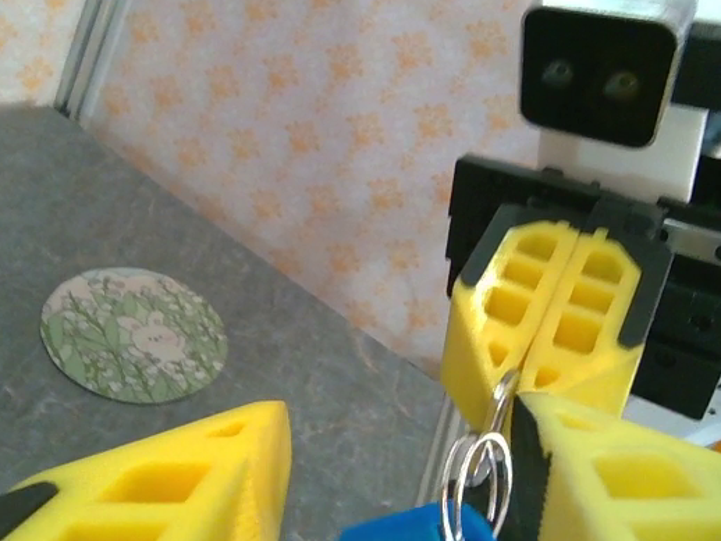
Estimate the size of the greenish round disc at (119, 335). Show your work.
Physical size: about 17.6 cm
Edges: (42, 335), (224, 335)
Size in pixels = 224 - 42 = 182 px
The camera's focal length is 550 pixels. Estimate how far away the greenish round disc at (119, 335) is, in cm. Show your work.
Distance = focal length * physical size / size in pixels = 550 * 17.6 / 182 = 53.2 cm
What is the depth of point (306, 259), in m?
0.842
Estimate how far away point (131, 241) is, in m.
0.658
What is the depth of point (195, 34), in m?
0.774
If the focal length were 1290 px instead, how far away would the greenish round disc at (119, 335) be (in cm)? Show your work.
Distance = focal length * physical size / size in pixels = 1290 * 17.6 / 182 = 124.7 cm
